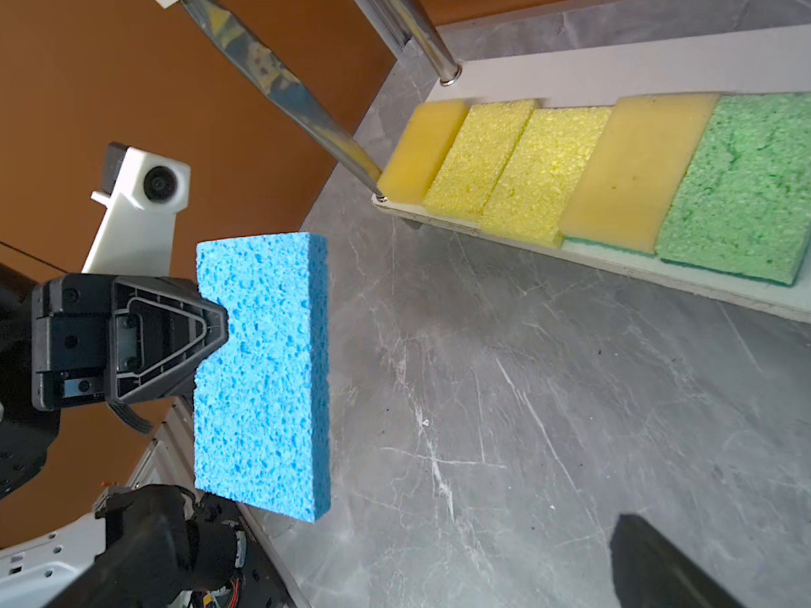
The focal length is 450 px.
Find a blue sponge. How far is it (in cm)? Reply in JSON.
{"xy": [261, 396], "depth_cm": 21.1}
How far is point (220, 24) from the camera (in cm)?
37.0
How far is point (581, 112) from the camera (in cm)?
38.0
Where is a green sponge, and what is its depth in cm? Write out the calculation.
Location: (761, 177)
Endpoints: (720, 270), (798, 94)
Span in pixels = sqrt((798 - 720)**2 + (270 - 94)**2) = 193 px
Actual span ~ 11.6 cm
Depth = focal length * actual span / span in pixels = 450 * 11.6 / 193 = 27.0 cm
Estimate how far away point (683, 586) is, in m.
0.072
